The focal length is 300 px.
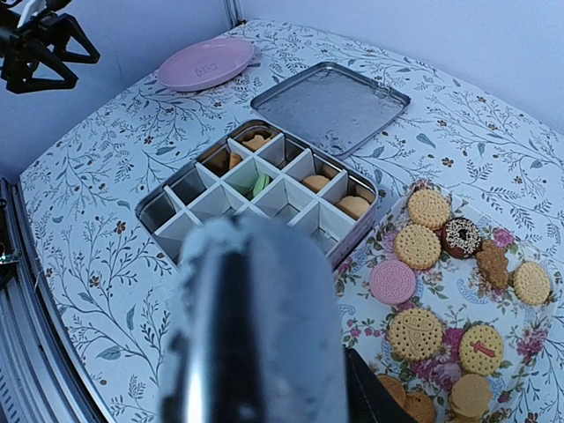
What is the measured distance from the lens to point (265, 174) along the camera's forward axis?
1.004 ft

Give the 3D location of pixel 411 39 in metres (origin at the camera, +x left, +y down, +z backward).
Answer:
(-0.247, -0.326, -0.476)

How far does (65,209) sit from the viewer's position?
0.377 m

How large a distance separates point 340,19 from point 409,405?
2.202 ft

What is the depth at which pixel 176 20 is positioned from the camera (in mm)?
613

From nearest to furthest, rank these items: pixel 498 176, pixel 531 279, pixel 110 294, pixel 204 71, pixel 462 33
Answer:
pixel 531 279 → pixel 110 294 → pixel 498 176 → pixel 462 33 → pixel 204 71

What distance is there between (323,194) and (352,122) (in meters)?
0.166

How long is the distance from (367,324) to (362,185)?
0.130 m

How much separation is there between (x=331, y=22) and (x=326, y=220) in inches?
20.53

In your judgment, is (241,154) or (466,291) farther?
(241,154)

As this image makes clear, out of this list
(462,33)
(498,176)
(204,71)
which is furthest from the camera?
(204,71)

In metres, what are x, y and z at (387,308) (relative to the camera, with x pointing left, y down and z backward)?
(-0.094, 0.089, -0.249)

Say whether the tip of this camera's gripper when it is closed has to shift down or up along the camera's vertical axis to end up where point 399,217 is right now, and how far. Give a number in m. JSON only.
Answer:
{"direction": "up", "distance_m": 0.044}

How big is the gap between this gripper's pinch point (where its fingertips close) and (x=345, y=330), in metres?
0.169

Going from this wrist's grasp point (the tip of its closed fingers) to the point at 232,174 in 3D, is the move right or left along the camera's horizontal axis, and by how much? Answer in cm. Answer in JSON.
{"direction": "left", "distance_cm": 5.3}

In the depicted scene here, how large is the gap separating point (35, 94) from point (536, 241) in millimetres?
862

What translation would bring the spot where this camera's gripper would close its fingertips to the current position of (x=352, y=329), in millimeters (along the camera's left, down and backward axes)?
(-60, 52, -151)

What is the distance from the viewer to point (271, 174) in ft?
0.988

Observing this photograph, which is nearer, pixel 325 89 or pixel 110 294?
pixel 110 294

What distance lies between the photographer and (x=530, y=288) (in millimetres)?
221

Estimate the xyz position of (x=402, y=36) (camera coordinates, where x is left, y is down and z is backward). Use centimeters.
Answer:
(-23.2, -33.6, -48.6)

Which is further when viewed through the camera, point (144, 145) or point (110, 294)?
point (144, 145)

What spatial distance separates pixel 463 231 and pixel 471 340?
108mm

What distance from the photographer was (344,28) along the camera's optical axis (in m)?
0.563

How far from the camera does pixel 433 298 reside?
0.811 ft

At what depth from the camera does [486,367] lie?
194mm

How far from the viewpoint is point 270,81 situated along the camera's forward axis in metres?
0.488
